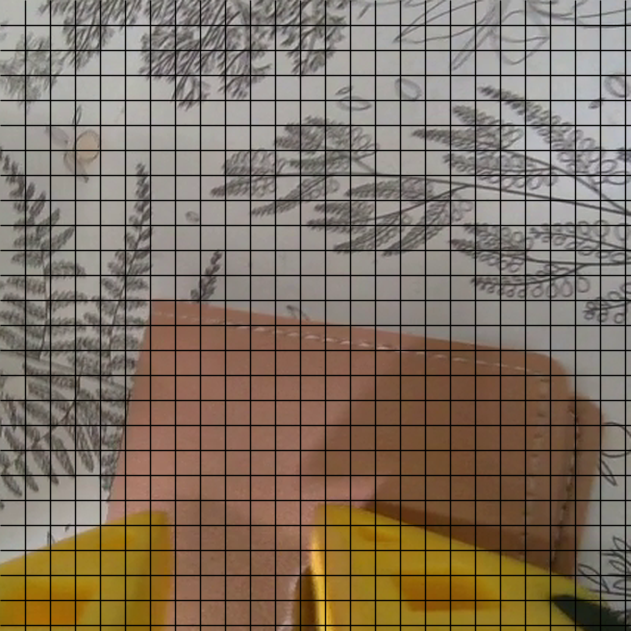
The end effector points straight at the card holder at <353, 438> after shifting 0.018 m right and 0.013 m up.
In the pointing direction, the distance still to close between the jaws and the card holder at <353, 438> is 0.010 m.
